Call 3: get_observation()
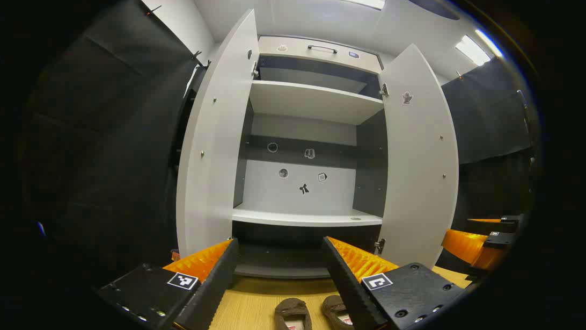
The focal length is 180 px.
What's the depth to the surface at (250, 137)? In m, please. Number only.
0.70
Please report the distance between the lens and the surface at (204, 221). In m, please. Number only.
0.22
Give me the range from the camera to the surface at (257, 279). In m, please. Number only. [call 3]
0.47
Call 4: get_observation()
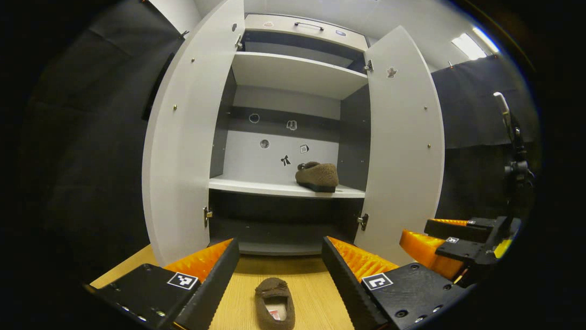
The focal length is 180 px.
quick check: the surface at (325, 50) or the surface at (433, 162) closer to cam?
surface at (433, 162)
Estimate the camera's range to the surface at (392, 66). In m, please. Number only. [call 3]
0.40
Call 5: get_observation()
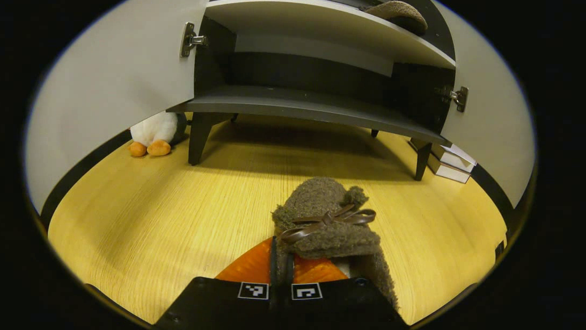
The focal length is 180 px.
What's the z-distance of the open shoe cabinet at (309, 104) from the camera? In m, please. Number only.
0.24
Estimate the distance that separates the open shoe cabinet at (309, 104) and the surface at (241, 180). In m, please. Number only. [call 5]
0.16
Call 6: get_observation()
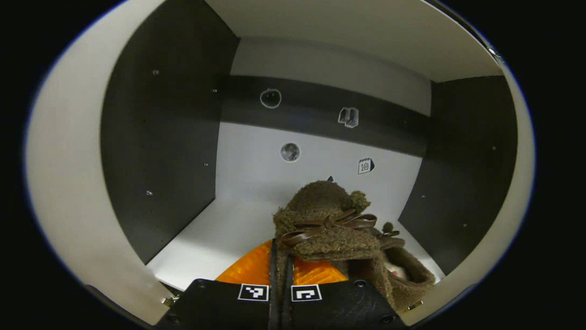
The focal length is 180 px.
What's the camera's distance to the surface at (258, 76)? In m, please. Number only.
0.29
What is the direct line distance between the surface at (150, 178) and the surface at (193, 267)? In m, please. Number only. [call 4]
0.12
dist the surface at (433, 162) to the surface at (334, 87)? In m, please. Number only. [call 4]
0.48
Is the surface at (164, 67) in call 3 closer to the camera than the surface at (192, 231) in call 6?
Nope
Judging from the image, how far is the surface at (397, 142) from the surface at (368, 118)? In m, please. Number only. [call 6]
0.09
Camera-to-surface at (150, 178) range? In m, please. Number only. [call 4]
0.14
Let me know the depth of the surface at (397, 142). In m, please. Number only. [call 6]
0.32
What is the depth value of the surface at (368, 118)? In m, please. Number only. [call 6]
0.31
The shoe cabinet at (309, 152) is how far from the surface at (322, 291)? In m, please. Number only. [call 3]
0.62
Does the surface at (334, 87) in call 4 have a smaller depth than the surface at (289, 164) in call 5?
Nope
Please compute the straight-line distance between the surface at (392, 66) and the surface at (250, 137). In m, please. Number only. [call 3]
0.63
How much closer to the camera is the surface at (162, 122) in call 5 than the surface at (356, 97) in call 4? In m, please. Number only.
0.31
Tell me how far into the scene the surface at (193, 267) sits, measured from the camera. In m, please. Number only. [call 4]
0.08
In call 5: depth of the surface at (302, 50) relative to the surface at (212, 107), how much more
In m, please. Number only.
0.15
